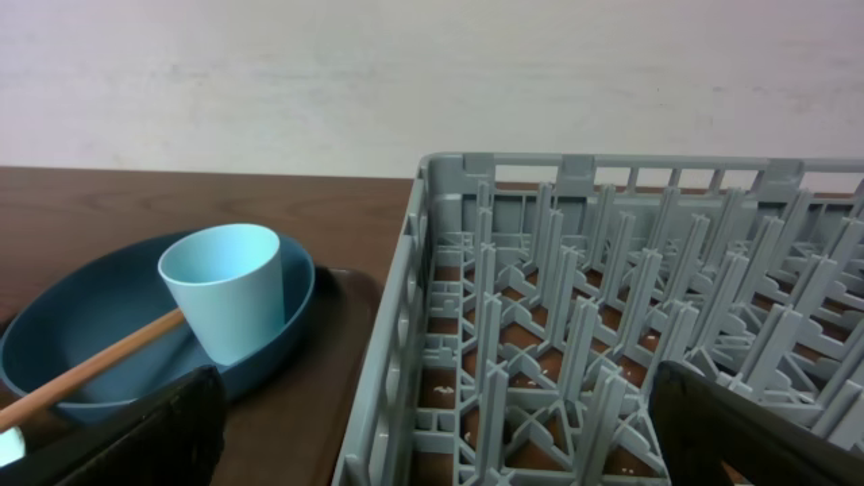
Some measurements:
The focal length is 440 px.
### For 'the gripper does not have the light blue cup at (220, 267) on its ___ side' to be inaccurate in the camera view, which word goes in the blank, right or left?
left

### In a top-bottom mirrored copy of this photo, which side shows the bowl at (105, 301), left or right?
left

